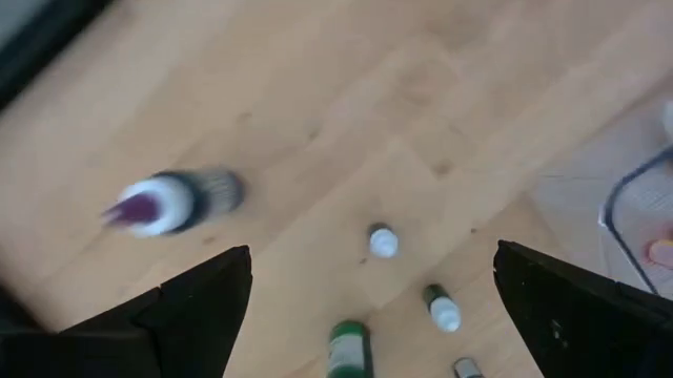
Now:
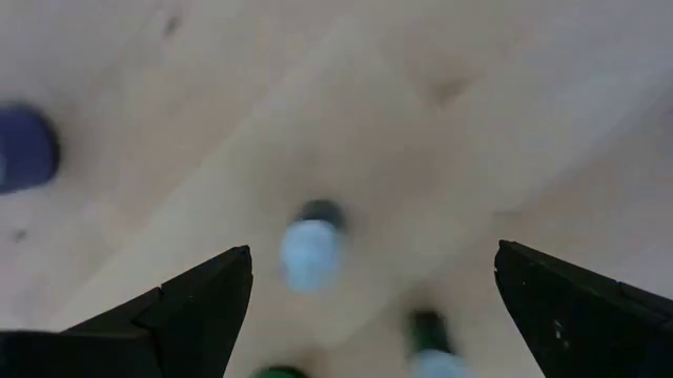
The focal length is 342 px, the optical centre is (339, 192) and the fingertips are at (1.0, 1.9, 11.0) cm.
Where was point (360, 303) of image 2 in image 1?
[399, 280]
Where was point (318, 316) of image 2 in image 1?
[374, 288]
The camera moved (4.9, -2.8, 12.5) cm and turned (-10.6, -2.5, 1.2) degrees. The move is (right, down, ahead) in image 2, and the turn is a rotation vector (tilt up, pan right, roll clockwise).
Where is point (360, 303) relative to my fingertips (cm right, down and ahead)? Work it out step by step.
Match in image 1: (399, 280)
Lens distortion: small
Corrected for the turn = (399, 280) rotated by (10.6, 2.5, -1.2) degrees = (414, 214)
Disparity in y = 214 - 303 = -89 px
Pixels from centre = 214 - 192 = 22 px
Depth = (focal length × move down - pixels from centre × move ahead) / disparity = (342 × (-2.8) - 22 × 12.5) / (-89) = (-957.6 - 275) / (-89) = -1232.6 / (-89) = 13.8 cm
Right of the camera = (x - centre x) × depth / focal length = (360 - 339) × 13.8 / 342 = 0.8 cm
Down from the camera = (y - centre y) × depth / focal length = (303 - 192) × 13.8 / 342 = 4.5 cm
Offset = (right, down, depth) - fingertips = (0.8, 4.5, 13.8) - (1.0, 1.9, 11.0) = (-0.2, 2.6, 2.8) cm
Between the fingers? no
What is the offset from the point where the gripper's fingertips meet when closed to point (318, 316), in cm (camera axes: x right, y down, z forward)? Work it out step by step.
Match in image 1: (374, 288)
Lens distortion: small
Corrected for the turn = (374, 288) rotated by (10.6, 2.5, -1.2) degrees = (389, 222)
Disparity in y = 222 - 316 = -94 px
Pixels from centre = 222 - 192 = 30 px
Depth = (focal length × move down - pixels from centre × move ahead) / disparity = (342 × (-2.8) - 30 × 12.5) / (-94) = (-957.6 - 375) / (-94) = -1332.6 / (-94) = 14.2 cm
Right of the camera = (x - centre x) × depth / focal length = (318 - 339) × 14.2 / 342 = -0.9 cm
Down from the camera = (y - centre y) × depth / focal length = (316 - 192) × 14.2 / 342 = 5.1 cm
Offset = (right, down, depth) - fingertips = (-0.9, 5.1, 14.2) - (1.0, 1.9, 11.0) = (-1.9, 3.2, 3.2) cm
Between the fingers? no
